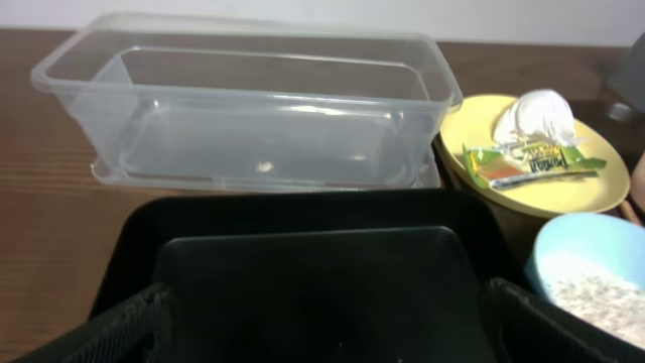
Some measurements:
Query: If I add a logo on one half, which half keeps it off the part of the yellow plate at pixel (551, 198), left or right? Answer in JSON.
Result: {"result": "left"}
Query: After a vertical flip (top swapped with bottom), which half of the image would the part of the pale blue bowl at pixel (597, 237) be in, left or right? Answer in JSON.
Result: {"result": "right"}
